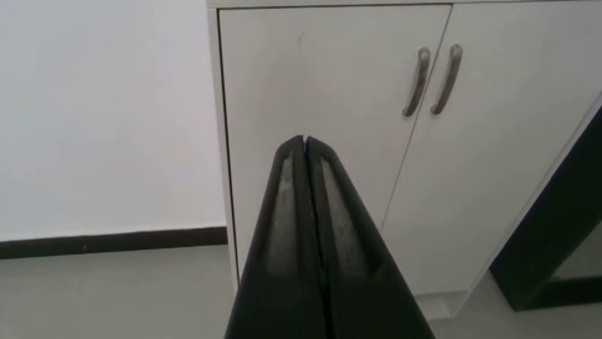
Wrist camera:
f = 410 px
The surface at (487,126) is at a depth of 50.8 cm.
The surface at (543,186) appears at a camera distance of 60.5 cm.
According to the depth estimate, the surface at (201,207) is 88.4 cm from the camera.
